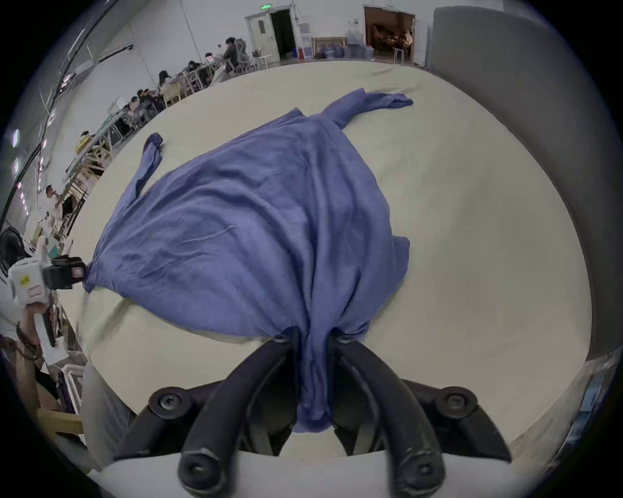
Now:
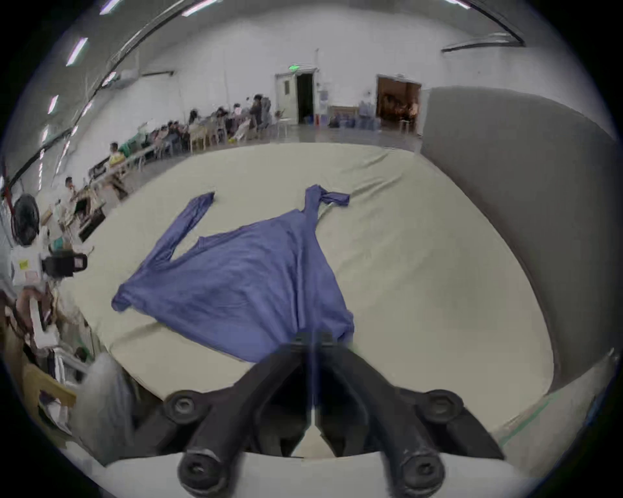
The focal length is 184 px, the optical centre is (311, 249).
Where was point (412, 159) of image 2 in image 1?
[422, 73]
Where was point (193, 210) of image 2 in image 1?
[157, 155]
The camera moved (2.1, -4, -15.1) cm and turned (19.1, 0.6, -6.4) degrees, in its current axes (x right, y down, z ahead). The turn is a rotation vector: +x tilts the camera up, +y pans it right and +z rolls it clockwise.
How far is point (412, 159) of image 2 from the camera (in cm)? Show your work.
Match in image 1: (422, 73)
Lens distortion: too large to triangulate
Estimated depth ≈ 91.5 cm
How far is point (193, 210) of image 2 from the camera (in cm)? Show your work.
Match in image 1: (157, 155)
Lens distortion: too large to triangulate
Estimated depth ≈ 57.2 cm
